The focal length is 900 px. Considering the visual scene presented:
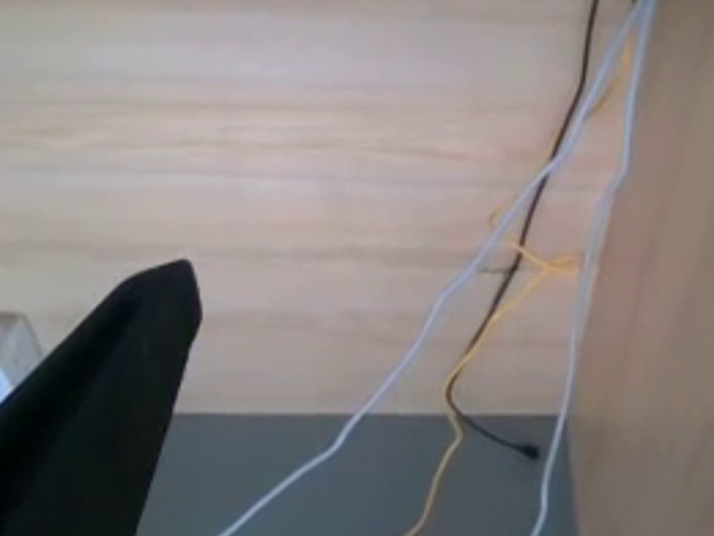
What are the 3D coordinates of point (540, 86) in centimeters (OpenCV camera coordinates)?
(19.6, -19.0, 94.8)

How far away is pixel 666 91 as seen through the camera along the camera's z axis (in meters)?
0.817

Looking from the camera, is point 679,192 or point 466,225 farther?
point 466,225

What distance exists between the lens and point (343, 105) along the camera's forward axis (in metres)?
0.996

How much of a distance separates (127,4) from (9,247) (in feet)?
1.301

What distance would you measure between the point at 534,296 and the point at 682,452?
450 millimetres

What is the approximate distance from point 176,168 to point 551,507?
0.673 metres

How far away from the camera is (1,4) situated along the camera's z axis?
0.957 metres

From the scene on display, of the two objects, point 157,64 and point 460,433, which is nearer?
point 157,64

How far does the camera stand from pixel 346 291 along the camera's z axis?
1195 millimetres

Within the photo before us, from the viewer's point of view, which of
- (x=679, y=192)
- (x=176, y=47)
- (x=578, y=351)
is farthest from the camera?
(x=578, y=351)

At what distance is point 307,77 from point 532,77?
234 mm

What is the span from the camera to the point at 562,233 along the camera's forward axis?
1076mm

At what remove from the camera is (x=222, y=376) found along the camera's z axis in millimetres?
1341

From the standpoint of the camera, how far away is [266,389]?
136.0 cm

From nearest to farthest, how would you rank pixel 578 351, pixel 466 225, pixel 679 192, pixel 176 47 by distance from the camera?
pixel 679 192 → pixel 176 47 → pixel 466 225 → pixel 578 351

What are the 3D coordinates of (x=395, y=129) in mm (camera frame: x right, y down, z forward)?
(48, -149, 1008)

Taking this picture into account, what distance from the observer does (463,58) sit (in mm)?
937

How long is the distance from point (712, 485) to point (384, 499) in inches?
26.86

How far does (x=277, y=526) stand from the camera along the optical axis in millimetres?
1268

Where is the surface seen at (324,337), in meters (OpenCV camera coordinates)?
(-0.038, 0.098, 1.262)

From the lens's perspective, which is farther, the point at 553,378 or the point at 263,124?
the point at 553,378

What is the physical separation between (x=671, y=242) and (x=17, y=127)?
0.711 m
